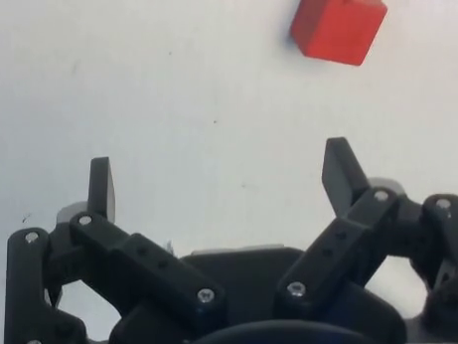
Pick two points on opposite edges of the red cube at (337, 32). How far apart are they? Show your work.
Real size ≈ 7.1 cm
Edges: (289, 32), (377, 32)
Size in the image = 377 - 289 = 88 px
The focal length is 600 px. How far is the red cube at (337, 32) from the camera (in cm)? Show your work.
Distance = focal length · real size / size in the image = 600 · 7.1 / 88 = 48.4 cm
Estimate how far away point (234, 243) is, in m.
0.675
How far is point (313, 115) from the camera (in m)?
0.578
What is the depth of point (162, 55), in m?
0.523
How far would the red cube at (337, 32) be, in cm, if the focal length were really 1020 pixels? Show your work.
Distance = focal length · real size / size in the image = 1020 · 7.1 / 88 = 82.3 cm
